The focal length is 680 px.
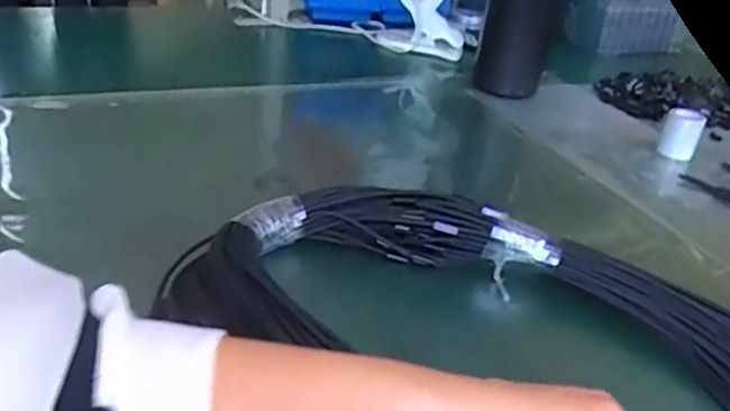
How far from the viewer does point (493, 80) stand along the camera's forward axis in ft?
3.058

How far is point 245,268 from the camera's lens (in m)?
0.461

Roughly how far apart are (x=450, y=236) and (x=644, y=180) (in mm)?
331

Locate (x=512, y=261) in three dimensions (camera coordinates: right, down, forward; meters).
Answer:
(0.117, 0.044, 0.544)

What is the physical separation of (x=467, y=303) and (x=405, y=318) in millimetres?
54

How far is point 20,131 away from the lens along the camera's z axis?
78.3 cm

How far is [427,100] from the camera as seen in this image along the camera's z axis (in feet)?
3.673

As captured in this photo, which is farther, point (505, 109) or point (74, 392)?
point (505, 109)

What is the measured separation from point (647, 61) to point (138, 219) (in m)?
0.962

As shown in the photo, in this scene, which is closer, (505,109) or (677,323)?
(677,323)

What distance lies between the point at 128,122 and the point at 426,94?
47.3 cm

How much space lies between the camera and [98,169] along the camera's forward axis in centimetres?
96.7

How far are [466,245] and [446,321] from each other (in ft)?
0.237

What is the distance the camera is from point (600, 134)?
87.2 centimetres

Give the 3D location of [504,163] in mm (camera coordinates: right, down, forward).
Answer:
(205, -62, 1005)

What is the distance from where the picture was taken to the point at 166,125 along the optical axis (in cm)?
93.9

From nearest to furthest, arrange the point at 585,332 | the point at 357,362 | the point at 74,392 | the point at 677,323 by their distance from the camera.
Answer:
1. the point at 74,392
2. the point at 357,362
3. the point at 677,323
4. the point at 585,332

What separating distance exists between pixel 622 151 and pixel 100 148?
2.203ft

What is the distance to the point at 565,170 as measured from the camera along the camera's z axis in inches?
29.24

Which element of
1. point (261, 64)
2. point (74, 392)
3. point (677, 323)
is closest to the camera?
point (74, 392)

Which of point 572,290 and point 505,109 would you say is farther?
point 505,109

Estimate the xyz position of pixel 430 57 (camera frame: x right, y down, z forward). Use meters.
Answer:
(0.106, -0.238, 1.102)

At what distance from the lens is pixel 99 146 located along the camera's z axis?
0.910 m
